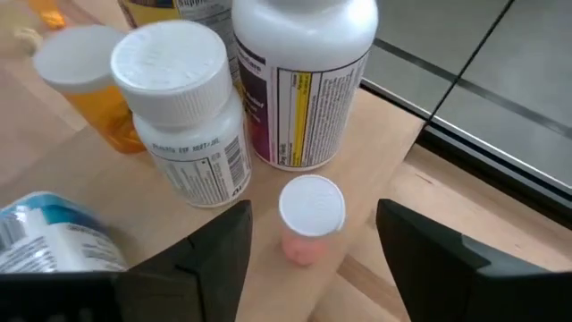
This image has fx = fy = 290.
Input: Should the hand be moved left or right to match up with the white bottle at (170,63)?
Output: Left
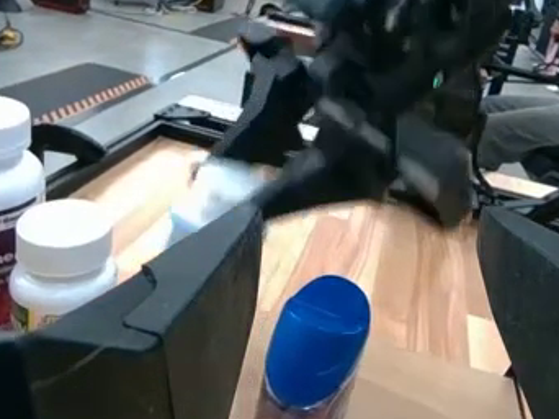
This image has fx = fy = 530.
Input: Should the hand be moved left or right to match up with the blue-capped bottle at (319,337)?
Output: Left
